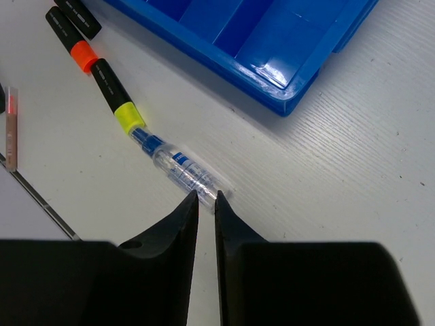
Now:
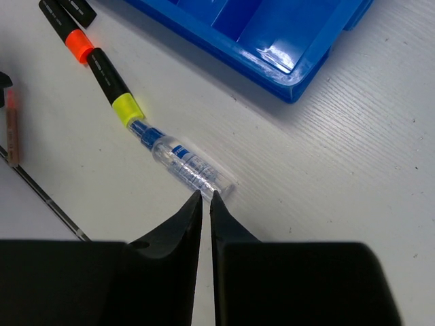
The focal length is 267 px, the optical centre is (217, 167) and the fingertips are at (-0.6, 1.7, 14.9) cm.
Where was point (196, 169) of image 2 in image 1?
[195, 176]
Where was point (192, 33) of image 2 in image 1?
[195, 49]
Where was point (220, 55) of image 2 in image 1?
[219, 70]
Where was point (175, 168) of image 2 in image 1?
[174, 174]
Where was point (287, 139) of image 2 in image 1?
[281, 149]
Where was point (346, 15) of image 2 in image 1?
[335, 39]
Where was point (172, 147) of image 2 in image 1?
[172, 153]
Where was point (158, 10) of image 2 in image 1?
[165, 27]
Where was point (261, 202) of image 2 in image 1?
[257, 207]
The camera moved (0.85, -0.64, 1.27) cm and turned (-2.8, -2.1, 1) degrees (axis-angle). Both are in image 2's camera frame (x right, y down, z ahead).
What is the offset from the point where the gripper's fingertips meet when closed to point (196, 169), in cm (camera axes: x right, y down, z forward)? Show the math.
Match in image 1: (195, 176)
Lens distortion: small
Without the rotation = (195, 176) rotated by (2.8, 2.1, -1) degrees = (205, 163)
Disparity in x = 205 - 196 = 9 px, too small to triangulate
Depth ≈ 26.1 cm
Right of the camera = (x - centre x) × depth / focal length = (196 - 217) × 26.1 / 267 = -2.1 cm
Down from the camera = (y - centre y) × depth / focal length = (169 - 167) × 26.1 / 267 = 0.2 cm
Offset = (right, down, depth) - fingertips = (-2.1, 0.2, 26.1) - (-0.6, 1.7, 14.9) = (-1.5, -1.5, 11.2) cm
Is that point where the fingertips would close? no
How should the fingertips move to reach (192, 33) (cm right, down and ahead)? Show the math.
Match in image 1: (195, 49)
Lens distortion: small, but there's too little parallax to triangulate reliably
Depth ≈ 20.1 cm
Right of the camera ≈ -2.0 cm
Down from the camera ≈ -10.2 cm
Offset = (right, down, depth) - fingertips = (-2.0, -10.2, 20.1) - (-0.6, 1.7, 14.9) = (-1.4, -11.9, 5.2) cm
Is that point where the fingertips would close? no
